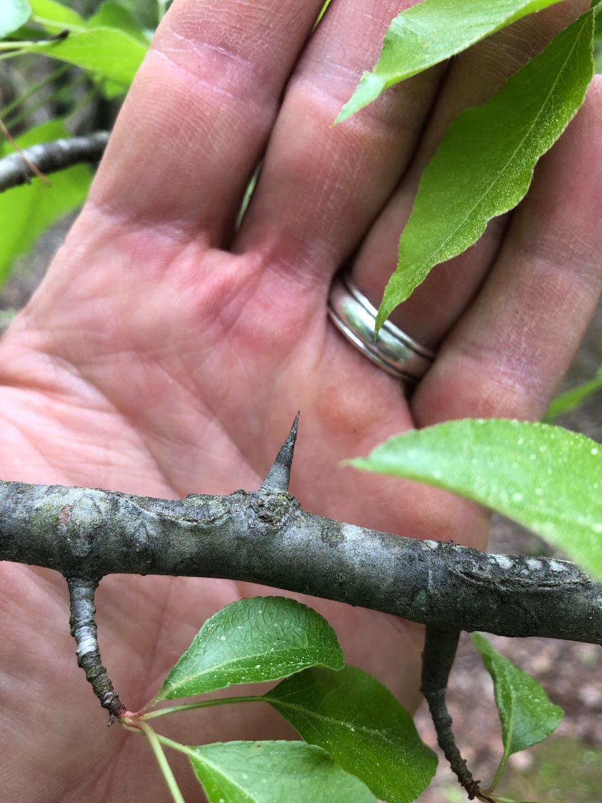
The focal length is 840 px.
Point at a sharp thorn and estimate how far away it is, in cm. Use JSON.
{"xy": [281, 464], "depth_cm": 12.1}
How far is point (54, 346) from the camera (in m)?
0.165
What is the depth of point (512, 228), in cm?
16.5
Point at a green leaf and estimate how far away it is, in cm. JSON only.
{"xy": [490, 159], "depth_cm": 11.8}
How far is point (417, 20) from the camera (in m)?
0.101
